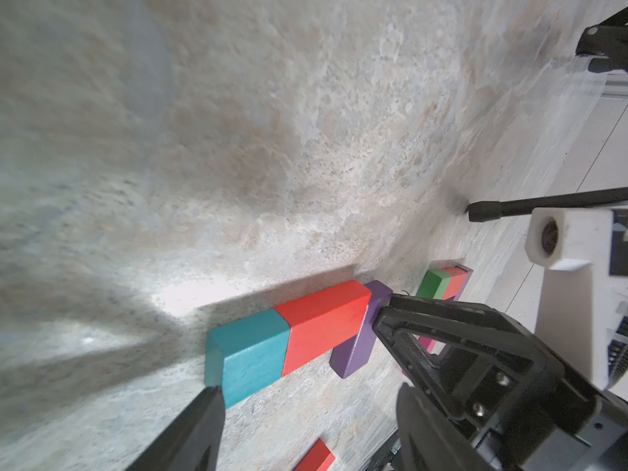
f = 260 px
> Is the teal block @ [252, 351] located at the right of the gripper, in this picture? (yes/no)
no
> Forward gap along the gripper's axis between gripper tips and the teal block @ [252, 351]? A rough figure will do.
0.01 metres forward.
